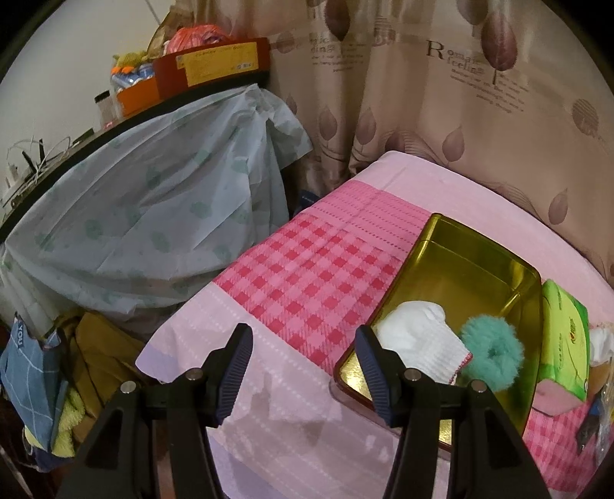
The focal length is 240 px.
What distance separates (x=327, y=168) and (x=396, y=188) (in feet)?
0.869

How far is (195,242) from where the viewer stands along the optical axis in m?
0.637

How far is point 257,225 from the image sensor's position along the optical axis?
76.5 cm

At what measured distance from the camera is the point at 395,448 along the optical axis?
137 mm

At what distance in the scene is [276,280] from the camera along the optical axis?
25.9 cm

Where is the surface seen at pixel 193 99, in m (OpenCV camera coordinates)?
(-0.287, -0.432, 0.461)

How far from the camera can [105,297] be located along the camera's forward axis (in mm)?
476

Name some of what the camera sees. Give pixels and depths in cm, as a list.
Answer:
- teal scrunchie [491, 351]: 15.7 cm
- white sock [418, 337]: 16.8 cm
- leaf-print curtain [441, 96]: 33.9 cm
- pink checked cloth [307, 276]: 26.1 cm
- gold tin [476, 265]: 25.2 cm

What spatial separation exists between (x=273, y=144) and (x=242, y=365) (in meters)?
0.789

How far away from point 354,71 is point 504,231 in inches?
18.42

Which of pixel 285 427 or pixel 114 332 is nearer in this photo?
pixel 285 427

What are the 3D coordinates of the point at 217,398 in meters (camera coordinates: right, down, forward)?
(-0.029, 0.046, 0.067)

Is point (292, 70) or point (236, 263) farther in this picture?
point (292, 70)

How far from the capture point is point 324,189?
29.47 inches

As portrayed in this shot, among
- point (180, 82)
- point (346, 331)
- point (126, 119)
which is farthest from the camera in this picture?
point (180, 82)

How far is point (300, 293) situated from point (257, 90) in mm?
654

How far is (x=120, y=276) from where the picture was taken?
497 mm

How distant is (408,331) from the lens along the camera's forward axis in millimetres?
176
